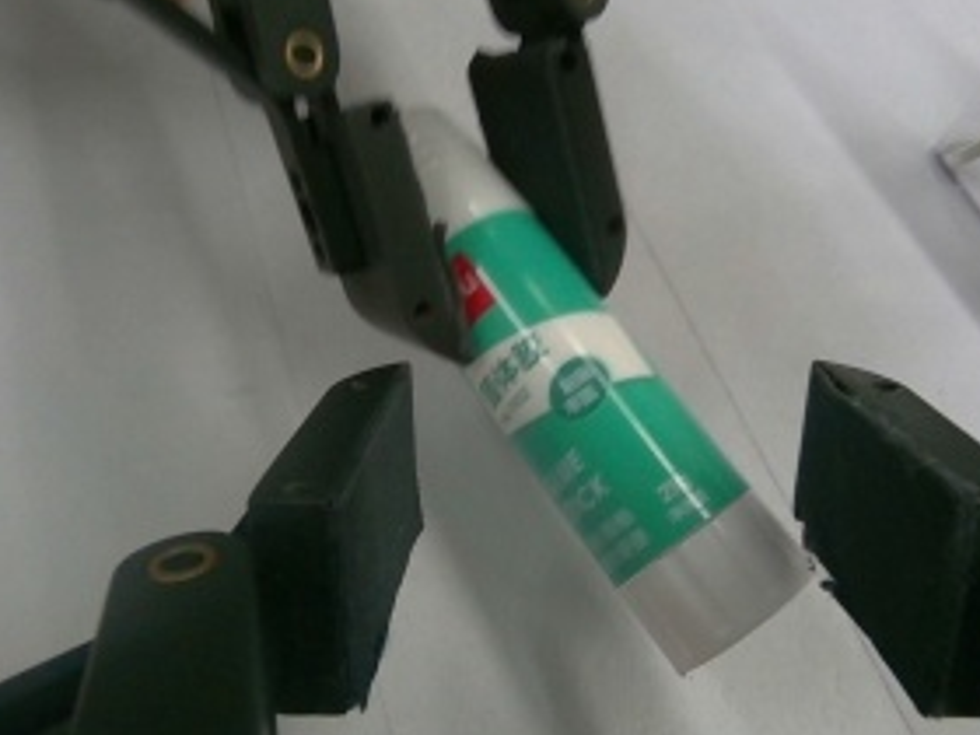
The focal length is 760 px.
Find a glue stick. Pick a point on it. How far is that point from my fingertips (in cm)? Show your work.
Where the fingertips would meet: at (601, 421), depth ≈ 11.2 cm
Glue stick: at (698, 558), depth ≈ 10.1 cm
Forward = object depth - fingertip depth = 10.1 - 11.2 = -1.1 cm
Right of the fingertips ≈ 1.2 cm
Down from the fingertips ≈ 1.8 cm
Total distance = √(forward² + right² + down²) = √((-1.1)² + 1.2² + 1.8²) = 2.4 cm
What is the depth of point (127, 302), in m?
0.163
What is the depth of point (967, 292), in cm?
20.3
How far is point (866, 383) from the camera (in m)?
0.090
